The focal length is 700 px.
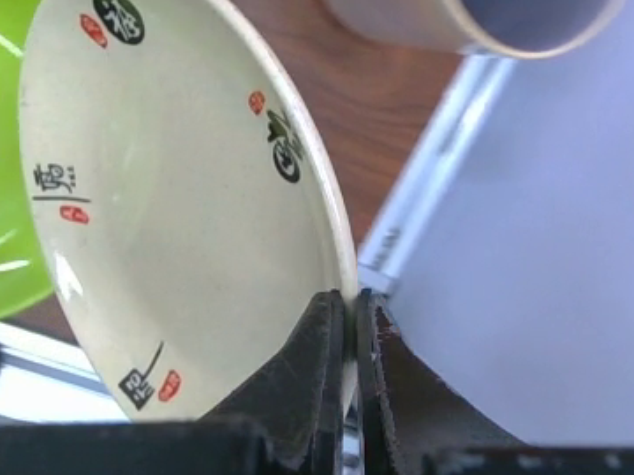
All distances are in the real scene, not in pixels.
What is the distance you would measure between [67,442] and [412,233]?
0.371 metres

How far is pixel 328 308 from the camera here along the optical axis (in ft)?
0.430

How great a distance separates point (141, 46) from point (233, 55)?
0.132 ft

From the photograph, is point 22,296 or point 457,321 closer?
point 22,296

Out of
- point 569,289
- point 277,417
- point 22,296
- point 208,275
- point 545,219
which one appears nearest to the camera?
point 277,417

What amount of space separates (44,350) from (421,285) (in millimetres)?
203

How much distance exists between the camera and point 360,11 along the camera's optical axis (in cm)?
29.1

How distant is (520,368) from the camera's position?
326 mm

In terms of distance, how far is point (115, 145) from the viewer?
8.66 inches

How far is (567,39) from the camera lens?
24.2 cm

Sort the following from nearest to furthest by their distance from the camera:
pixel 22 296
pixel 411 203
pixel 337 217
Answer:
pixel 337 217
pixel 22 296
pixel 411 203

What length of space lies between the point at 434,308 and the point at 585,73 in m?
0.154

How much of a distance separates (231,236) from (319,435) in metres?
0.121

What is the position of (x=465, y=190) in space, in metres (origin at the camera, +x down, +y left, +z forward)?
(-0.027, -0.087, 0.398)

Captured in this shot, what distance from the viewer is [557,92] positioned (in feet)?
1.237

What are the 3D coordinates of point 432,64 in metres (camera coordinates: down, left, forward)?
(-0.089, -0.059, 0.350)

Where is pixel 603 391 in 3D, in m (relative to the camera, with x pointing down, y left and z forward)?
(0.065, -0.120, 0.285)

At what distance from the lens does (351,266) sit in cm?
14.4

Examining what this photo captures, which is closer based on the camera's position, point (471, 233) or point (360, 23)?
point (360, 23)

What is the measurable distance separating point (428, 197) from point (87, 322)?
21.7 centimetres

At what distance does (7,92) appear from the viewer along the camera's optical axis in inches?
11.05

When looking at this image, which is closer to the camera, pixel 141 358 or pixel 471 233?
pixel 141 358

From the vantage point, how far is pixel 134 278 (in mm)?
236
